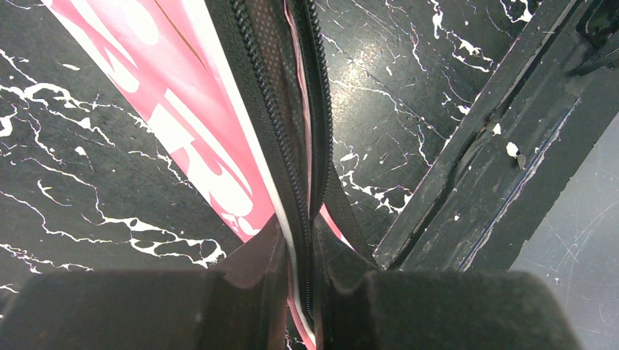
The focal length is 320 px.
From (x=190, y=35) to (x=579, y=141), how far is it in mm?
400

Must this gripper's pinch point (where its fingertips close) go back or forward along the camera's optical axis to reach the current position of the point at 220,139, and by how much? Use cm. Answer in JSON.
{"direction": "forward", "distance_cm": 9.6}

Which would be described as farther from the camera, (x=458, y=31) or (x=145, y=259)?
(x=458, y=31)

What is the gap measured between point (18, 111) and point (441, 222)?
36.7 cm

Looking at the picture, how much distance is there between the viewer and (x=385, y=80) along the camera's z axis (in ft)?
0.904

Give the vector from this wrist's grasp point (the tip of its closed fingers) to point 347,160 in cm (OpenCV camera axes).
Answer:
(4.1, -3.4, 13.2)

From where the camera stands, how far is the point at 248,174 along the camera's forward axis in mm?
251

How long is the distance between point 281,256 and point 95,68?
0.714 feet

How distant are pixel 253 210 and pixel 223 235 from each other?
0.116 ft

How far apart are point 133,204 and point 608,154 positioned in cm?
48.8

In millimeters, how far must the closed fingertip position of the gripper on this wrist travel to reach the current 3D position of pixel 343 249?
57

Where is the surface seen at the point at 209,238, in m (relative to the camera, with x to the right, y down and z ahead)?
(-0.080, 0.051, 0.267)

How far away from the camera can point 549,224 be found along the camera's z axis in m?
0.350

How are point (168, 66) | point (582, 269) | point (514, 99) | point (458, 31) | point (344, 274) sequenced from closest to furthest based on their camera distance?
point (344, 274) → point (168, 66) → point (458, 31) → point (514, 99) → point (582, 269)

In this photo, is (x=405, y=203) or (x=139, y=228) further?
(x=405, y=203)

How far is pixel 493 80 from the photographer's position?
11.91 inches

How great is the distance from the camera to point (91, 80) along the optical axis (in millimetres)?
226

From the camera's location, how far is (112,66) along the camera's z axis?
0.227 meters

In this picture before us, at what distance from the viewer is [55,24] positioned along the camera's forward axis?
0.215 metres

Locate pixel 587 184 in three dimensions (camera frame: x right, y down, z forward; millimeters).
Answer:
(321, 7, 352)

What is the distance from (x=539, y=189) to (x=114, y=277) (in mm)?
410

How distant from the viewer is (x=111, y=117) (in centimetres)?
23.3

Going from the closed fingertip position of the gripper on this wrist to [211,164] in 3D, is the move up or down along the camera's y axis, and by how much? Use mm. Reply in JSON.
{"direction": "up", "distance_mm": 29}

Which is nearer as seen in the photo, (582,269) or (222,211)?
(222,211)

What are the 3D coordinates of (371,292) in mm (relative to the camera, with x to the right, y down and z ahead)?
(7, 12, 34)

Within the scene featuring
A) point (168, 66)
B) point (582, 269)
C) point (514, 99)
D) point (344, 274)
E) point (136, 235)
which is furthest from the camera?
point (582, 269)

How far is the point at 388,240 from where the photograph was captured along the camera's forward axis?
31.1cm
